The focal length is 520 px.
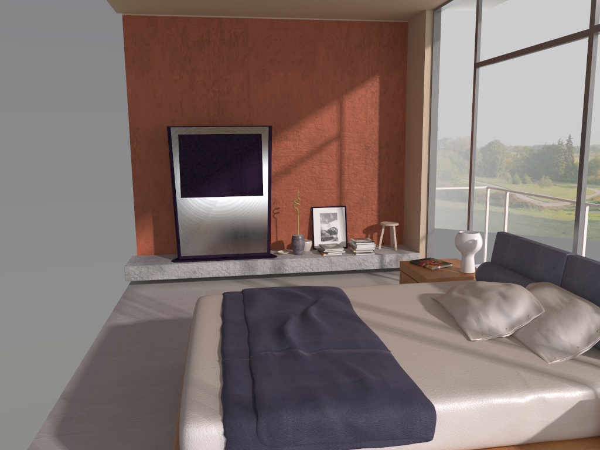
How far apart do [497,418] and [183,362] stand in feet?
8.09

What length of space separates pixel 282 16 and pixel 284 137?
1452mm

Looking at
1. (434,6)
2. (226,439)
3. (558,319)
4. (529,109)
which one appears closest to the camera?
(226,439)

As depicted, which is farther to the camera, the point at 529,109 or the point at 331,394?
the point at 529,109

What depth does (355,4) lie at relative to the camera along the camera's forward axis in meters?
5.78

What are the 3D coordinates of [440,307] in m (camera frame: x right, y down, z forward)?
(0.94, 0.55, 3.45)

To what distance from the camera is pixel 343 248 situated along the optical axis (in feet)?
21.1

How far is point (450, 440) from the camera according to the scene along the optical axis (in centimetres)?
225

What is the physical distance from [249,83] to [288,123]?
0.69m

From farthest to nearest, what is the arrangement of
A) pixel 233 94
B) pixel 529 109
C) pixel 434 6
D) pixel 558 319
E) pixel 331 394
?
pixel 529 109, pixel 233 94, pixel 434 6, pixel 558 319, pixel 331 394

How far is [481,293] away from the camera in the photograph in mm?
3195

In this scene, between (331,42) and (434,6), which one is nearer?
(434,6)

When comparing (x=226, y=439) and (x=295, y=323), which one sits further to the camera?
(x=295, y=323)

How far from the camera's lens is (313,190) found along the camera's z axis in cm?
674

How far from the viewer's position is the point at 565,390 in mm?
2327

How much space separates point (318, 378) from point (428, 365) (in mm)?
586

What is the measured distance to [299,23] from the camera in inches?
252

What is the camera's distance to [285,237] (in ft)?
22.3

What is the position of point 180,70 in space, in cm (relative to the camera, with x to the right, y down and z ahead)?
(-144, -187, 626)

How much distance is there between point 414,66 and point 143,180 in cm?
363

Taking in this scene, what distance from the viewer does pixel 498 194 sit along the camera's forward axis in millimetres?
22024

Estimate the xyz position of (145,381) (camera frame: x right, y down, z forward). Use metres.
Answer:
(-1.09, 1.11, 3.68)

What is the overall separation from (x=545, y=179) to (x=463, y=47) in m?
6.46
